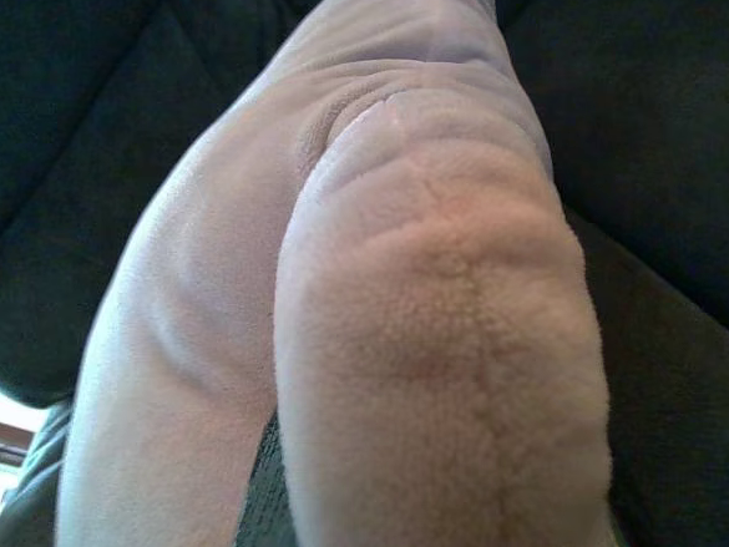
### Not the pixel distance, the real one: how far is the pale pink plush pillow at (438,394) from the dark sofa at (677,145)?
Around 0.309 m

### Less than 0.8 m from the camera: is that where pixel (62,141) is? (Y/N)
Y

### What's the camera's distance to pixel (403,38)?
Around 0.163 m

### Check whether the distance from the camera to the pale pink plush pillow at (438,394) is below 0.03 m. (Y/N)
N

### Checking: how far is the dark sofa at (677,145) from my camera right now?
Around 0.293 m

